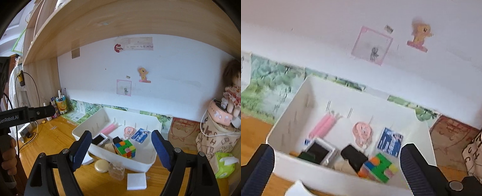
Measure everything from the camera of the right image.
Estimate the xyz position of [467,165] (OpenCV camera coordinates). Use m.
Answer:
(0.328, 0.202, 0.502)

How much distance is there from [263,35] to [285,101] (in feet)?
0.587

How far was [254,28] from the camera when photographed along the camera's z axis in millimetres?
397

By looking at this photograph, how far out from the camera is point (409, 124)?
509 mm

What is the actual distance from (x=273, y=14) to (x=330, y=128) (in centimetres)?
30.1

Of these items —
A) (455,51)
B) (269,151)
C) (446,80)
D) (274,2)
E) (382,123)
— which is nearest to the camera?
(269,151)

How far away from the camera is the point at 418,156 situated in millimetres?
102

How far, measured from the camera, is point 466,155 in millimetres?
529

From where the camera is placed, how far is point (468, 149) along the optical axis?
0.536m

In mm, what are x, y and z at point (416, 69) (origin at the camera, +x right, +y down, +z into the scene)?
(128, -64, 435)

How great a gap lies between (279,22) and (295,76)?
0.456 ft

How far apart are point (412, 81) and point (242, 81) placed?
457 millimetres

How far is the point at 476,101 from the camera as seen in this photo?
0.470 metres

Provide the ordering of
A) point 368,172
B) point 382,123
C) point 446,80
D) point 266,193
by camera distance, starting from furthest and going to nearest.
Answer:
1. point 382,123
2. point 446,80
3. point 368,172
4. point 266,193

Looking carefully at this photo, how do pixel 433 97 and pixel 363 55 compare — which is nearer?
pixel 363 55

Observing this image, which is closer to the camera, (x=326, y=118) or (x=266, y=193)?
(x=266, y=193)

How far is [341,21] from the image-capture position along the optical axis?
0.387 m

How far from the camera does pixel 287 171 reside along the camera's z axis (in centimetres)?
29.0

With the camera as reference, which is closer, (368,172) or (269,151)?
(269,151)

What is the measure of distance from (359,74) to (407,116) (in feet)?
0.547

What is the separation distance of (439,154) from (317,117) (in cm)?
35.8

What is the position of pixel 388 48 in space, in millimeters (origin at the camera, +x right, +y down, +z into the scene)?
(60, -107, 414)

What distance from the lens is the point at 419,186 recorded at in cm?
8.9
